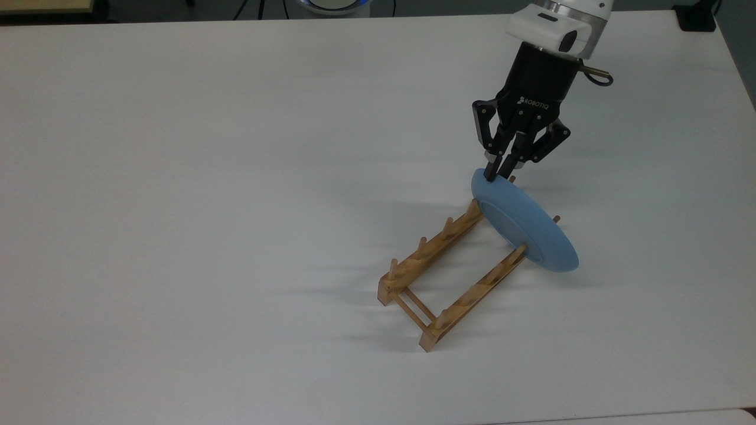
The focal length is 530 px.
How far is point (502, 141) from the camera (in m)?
0.673
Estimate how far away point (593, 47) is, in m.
0.606
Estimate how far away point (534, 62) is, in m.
0.613
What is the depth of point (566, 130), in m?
0.674
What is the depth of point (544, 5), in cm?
58.9
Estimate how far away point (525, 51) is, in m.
0.622
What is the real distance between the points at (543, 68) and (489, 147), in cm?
11.6
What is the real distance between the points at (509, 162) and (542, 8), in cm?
19.7
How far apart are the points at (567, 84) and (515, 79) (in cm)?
6.1
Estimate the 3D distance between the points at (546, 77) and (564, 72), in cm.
2.2
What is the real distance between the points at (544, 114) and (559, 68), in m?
0.069
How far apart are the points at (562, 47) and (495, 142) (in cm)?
15.1
